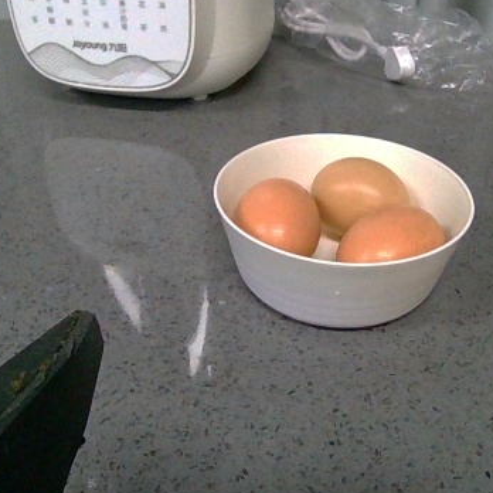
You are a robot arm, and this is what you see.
Determine the axial distance between the fingertips and the white bowl at [337, 296]. [cm] Roughly is fine. Spell it out.
ten centimetres
The white bowl at [337, 296] is on the left or the right of the end effector?
right
